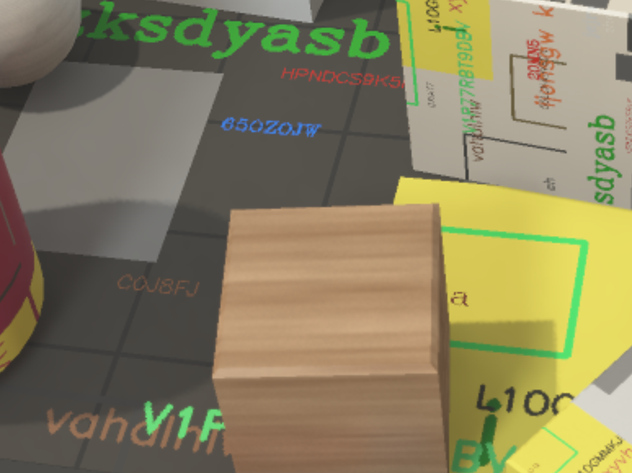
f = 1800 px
**Question:** Need depth of the spot at pixel (440, 442) from the camera. (in centimeters) Round it.
**Answer:** 39

**Question:** How far away from the viewer does the ball at (10, 5) sit in centimeters? Round it.
**Answer:** 48

**Question:** is the spot at pixel (348, 5) nearer to camera compared to the cube at (335, 349)
**Answer:** No.

**Question:** Estimate the distance between the camera and the spot at pixel (131, 444). (in centimeters) Round it.
**Answer:** 42

